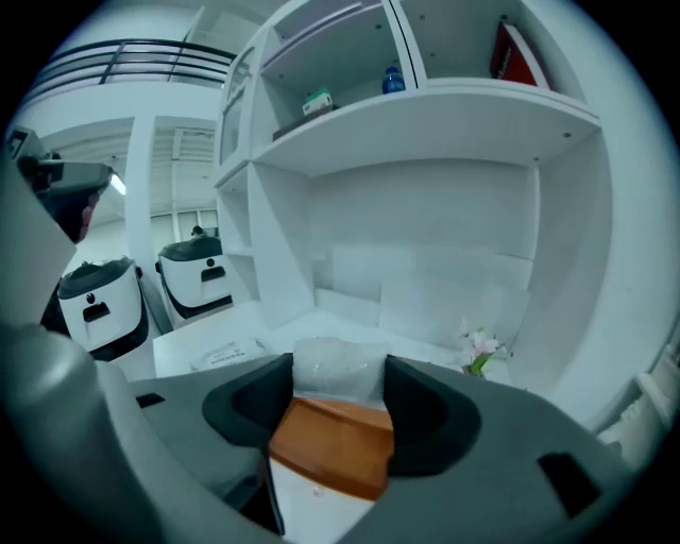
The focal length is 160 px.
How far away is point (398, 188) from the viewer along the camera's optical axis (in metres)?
0.442

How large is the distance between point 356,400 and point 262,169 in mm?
524

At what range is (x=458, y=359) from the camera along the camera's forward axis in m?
0.342

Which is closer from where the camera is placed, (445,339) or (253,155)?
(253,155)

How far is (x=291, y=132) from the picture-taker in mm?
258

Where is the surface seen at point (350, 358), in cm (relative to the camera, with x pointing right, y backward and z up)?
(0.5, -8.8, -5.1)

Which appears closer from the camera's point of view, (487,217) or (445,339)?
(487,217)

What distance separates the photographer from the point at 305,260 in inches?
22.78

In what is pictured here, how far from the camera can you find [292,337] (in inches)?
18.27

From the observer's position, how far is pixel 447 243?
1.328 ft

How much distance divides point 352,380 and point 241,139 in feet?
1.892

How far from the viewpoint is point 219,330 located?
0.458 m

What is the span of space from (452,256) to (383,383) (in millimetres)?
445

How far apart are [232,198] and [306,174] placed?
1.050 ft

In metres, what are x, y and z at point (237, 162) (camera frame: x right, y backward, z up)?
(-0.300, -0.356, 0.316)

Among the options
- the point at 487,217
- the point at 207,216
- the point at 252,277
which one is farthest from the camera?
the point at 207,216

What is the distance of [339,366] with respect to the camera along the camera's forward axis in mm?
86

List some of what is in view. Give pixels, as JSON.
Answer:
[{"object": "brown box", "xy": [329, 446]}]
